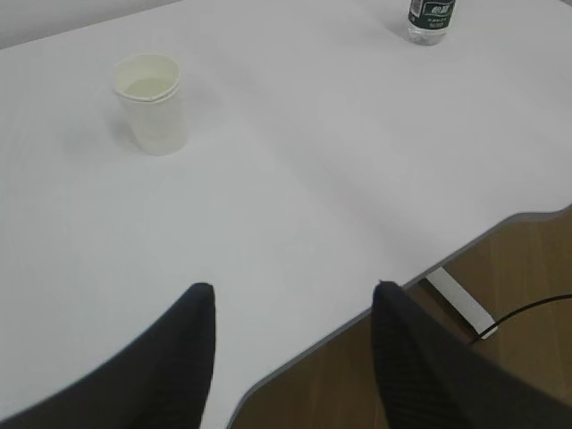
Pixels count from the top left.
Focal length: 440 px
Operator: Guess how far the surface at [28, 59] is from the lens.
Robot: 58.6cm
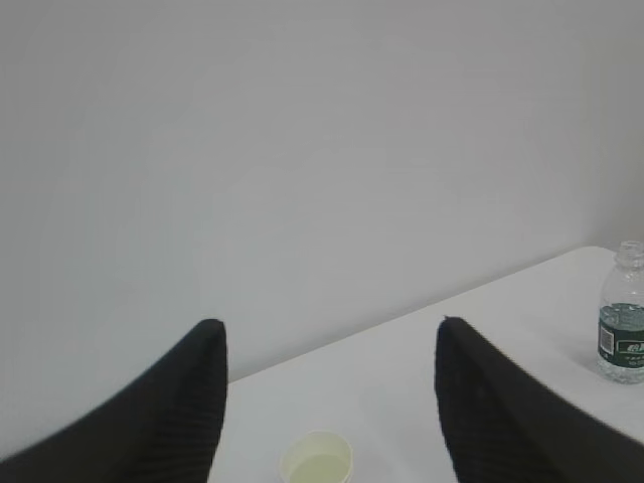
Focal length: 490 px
Operator: Guess how far the surface at [551, 314] is from the lens.
Robot: 75.2cm
